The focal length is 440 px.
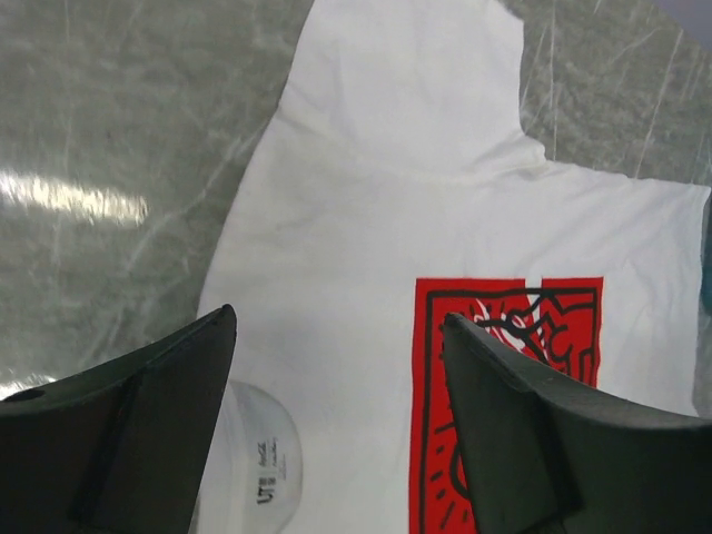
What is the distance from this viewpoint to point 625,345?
500mm

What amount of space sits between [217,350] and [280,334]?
16.4 cm

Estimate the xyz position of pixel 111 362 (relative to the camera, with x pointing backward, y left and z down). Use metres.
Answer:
(-0.097, 0.054, 0.021)

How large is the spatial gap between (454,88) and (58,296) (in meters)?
0.32

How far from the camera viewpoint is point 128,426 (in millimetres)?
82

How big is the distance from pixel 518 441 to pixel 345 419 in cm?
25.8

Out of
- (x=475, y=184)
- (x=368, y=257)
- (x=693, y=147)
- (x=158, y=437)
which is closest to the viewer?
(x=158, y=437)

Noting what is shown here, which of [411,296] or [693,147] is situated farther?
[693,147]

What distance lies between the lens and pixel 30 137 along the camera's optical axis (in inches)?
8.91

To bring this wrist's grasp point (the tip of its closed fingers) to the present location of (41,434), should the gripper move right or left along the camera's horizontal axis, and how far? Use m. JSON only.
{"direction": "left", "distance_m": 0.037}

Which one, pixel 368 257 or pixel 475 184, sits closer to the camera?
pixel 368 257

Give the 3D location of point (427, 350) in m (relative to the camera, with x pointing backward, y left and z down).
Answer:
(-0.355, -0.060, 0.066)

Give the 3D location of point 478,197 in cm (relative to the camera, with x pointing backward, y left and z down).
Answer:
(-37.8, -10.8, -6.3)

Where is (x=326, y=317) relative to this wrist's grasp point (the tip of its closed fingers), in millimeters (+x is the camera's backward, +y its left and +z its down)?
(-161, 14, 16)

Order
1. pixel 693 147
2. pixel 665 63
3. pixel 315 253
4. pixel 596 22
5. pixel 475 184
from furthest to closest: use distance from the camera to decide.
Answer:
1. pixel 693 147
2. pixel 665 63
3. pixel 596 22
4. pixel 475 184
5. pixel 315 253

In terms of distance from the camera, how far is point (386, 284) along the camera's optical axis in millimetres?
333

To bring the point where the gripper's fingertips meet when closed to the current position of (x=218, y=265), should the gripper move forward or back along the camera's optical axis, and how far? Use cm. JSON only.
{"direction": "forward", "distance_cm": 12.4}

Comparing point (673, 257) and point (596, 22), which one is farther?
point (673, 257)

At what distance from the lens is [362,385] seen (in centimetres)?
32.7

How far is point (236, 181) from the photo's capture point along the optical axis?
0.28 meters

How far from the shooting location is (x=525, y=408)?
77mm

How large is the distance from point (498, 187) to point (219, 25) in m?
0.26

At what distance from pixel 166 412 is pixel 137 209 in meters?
0.19

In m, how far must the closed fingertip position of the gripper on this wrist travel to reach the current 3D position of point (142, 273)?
0.16

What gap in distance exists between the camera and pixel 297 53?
11.51 inches

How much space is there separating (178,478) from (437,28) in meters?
0.36

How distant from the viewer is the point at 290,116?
290mm
